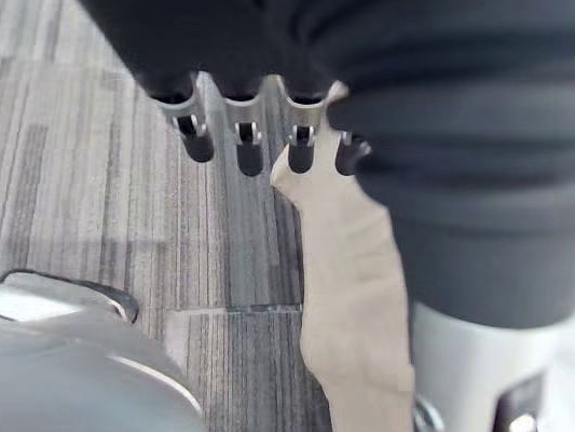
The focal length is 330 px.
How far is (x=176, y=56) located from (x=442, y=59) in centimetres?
5.8

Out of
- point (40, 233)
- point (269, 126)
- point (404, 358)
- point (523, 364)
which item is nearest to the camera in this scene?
point (523, 364)

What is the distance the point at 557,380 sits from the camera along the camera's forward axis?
0.172m

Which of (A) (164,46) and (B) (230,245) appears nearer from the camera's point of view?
(A) (164,46)

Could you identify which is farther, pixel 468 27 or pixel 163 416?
pixel 163 416

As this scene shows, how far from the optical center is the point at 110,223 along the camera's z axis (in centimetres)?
49.1

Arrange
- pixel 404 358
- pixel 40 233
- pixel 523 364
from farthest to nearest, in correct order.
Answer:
1. pixel 40 233
2. pixel 404 358
3. pixel 523 364

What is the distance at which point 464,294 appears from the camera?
0.213 feet

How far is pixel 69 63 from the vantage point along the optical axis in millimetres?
545

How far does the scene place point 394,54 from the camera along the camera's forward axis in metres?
0.048

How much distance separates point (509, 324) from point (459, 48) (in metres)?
0.052

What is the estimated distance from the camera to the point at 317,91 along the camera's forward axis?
0.100 m

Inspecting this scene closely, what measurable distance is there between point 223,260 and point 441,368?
468 mm

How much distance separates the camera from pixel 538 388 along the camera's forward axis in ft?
0.250

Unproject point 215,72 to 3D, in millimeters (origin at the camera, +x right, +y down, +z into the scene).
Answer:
(-18, -35, 80)

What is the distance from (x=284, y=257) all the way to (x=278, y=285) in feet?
0.158

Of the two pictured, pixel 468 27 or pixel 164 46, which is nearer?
pixel 468 27

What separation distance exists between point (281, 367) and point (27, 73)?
1.990 ft

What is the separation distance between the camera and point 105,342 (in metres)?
0.159

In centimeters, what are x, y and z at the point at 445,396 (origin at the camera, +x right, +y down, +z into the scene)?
(3.8, 4.4, 8.1)

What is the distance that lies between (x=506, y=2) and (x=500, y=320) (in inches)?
2.16

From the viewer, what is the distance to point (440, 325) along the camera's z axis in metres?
0.073

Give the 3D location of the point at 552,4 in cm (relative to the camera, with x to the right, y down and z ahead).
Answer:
(3.0, -2.4, 3.7)
